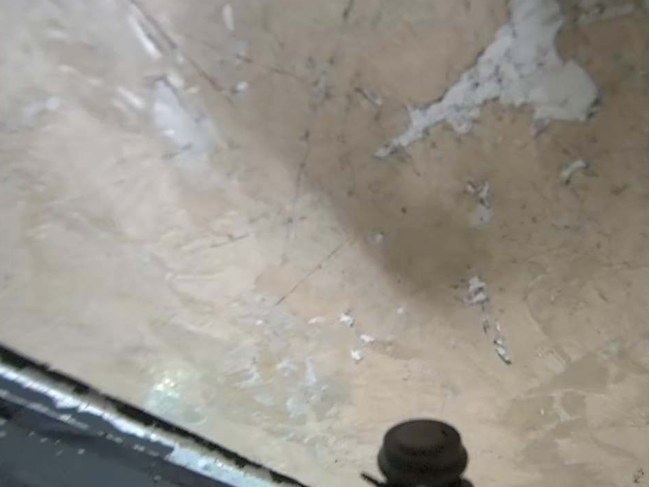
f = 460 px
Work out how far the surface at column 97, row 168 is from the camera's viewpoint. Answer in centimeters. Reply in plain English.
The surface at column 97, row 168 is at a depth of 9.4 cm.
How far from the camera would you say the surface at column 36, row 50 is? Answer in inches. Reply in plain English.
In camera coordinates, the surface at column 36, row 50 has a depth of 3.2 in.
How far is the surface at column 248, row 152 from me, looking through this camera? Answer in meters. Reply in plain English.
Along the camera's viewing axis, the surface at column 248, row 152 is 0.091 m out.
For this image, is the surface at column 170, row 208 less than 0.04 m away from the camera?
no
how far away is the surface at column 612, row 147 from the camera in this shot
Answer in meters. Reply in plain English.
The distance from the camera to the surface at column 612, row 147 is 0.088 m.
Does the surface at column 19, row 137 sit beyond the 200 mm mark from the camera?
no
